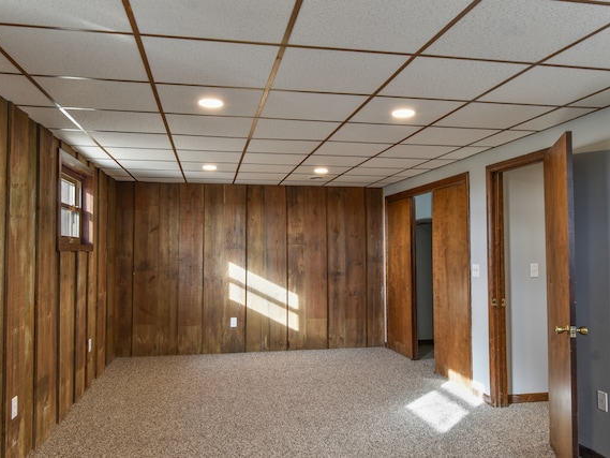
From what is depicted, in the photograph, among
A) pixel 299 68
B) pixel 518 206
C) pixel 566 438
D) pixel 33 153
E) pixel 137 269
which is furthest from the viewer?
pixel 137 269

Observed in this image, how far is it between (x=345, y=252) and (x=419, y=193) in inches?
59.4

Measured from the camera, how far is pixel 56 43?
1883 millimetres

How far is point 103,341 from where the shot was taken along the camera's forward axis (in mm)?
5233

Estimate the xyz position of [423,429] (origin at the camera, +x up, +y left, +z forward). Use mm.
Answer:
(-1487, -882, 3460)

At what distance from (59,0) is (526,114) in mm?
2627

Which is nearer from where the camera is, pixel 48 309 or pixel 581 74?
pixel 581 74

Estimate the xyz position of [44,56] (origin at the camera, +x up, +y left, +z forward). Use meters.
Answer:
(0.75, 1.13, 2.01)

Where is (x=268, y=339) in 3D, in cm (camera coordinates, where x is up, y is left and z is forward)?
(-148, 49, 626)

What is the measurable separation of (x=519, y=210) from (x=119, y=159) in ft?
12.1

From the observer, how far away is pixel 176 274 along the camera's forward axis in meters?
6.07

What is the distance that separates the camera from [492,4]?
161 cm

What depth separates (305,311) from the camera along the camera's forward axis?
6.36 m

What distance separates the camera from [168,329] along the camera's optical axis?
6.00 metres

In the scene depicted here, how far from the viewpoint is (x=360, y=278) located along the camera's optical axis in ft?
21.4

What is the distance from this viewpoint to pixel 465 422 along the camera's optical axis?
362 centimetres

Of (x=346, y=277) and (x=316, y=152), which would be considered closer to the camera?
(x=316, y=152)

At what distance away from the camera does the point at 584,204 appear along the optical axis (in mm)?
3038

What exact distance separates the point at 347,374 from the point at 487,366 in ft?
4.92

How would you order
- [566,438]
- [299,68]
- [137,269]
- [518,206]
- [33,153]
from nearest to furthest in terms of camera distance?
[299,68] → [566,438] → [33,153] → [518,206] → [137,269]

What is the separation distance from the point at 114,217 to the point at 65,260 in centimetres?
210

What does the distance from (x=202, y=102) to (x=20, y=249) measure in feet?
4.87

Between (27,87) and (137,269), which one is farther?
(137,269)
